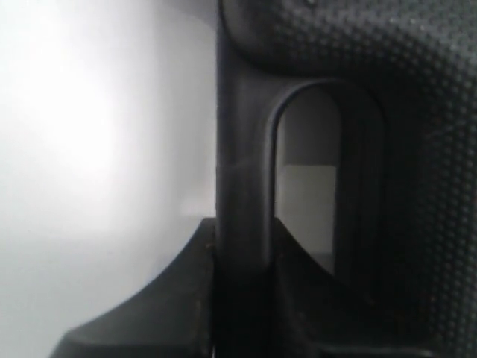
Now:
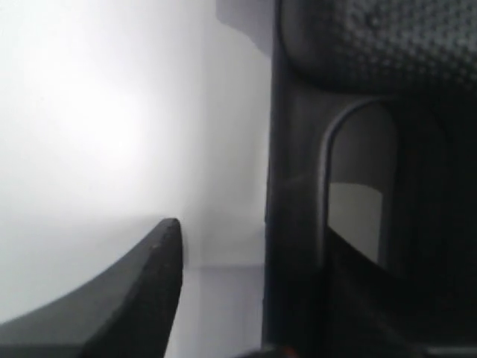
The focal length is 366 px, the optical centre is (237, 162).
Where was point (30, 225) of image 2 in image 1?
out of view
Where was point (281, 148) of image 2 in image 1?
moved
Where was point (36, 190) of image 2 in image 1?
out of view
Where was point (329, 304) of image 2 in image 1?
on the gripper
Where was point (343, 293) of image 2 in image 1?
on the gripper
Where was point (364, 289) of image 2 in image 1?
on the gripper
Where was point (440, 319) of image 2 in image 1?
on the gripper
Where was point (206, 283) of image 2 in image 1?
out of view
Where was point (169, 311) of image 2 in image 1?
on the gripper
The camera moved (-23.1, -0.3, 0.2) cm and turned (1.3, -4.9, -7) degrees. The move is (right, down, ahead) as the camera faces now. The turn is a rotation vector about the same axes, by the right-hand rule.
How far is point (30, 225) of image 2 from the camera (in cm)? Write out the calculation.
Same point in image 1: out of view, so can't triangulate
Depth: about 12.9 cm
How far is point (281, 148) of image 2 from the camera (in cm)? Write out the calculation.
Same point in image 1: it moved, so can't triangulate
Depth: about 8.6 cm
